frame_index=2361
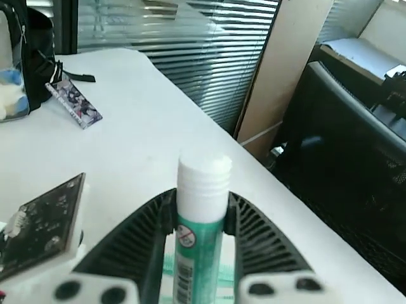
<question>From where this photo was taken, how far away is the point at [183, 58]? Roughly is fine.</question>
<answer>96 centimeters</answer>
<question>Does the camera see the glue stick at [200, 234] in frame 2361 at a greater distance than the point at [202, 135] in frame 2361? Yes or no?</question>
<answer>No</answer>
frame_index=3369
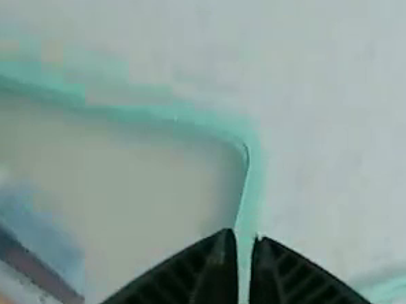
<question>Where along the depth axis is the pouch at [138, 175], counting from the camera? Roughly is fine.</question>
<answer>32 centimeters</answer>
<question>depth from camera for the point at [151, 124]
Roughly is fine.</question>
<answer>32 centimeters</answer>
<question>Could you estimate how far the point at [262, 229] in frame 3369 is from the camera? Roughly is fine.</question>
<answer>31 centimeters</answer>
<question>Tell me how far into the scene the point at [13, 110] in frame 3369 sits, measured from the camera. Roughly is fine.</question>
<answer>32 centimeters</answer>
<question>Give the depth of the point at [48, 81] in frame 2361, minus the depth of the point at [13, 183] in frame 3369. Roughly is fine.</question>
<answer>18 centimeters</answer>
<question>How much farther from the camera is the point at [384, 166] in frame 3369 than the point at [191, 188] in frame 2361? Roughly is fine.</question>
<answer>20 centimeters</answer>
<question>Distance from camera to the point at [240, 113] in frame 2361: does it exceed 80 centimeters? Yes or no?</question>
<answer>Yes</answer>
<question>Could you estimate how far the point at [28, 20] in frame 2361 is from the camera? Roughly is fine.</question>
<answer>42 centimeters</answer>
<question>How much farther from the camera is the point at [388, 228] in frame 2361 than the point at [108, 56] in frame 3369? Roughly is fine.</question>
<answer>26 centimeters</answer>
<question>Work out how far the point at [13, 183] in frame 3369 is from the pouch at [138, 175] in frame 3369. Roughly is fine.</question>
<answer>6 centimeters</answer>
